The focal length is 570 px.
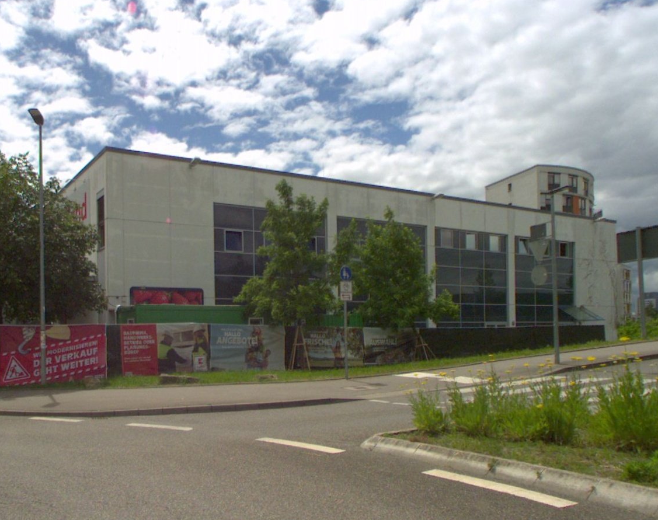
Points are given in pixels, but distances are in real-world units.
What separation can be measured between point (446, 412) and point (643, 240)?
69.5 feet

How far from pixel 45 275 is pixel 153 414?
774 centimetres

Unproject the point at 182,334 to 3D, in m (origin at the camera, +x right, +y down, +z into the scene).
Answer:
(-5.37, 2.58, 19.85)

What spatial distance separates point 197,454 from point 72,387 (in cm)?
986

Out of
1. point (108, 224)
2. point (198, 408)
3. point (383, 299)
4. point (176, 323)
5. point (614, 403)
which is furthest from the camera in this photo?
point (383, 299)

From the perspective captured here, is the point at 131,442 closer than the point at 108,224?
Yes

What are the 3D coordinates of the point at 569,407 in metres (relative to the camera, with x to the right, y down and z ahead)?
(3.28, 2.12, 9.01)

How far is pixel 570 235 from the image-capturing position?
1900 inches

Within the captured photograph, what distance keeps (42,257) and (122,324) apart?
20.9ft

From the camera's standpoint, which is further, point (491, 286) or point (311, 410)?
point (491, 286)

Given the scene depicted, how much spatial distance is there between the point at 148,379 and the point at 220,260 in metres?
12.7

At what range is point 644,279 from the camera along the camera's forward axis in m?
26.0

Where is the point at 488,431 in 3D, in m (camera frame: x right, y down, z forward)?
(1.85, 2.09, 7.40)

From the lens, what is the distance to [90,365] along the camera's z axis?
17324 mm

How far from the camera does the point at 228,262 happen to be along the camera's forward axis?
94.6ft

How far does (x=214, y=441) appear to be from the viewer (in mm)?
7979

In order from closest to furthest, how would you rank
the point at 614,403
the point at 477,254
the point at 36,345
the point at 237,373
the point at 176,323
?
1. the point at 614,403
2. the point at 36,345
3. the point at 237,373
4. the point at 176,323
5. the point at 477,254

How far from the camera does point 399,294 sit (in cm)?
2601

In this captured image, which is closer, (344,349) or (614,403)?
(614,403)

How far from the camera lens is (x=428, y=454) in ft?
22.7

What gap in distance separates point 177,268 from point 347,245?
883 centimetres

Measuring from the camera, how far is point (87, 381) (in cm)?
1544

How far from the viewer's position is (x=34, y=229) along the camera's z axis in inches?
640
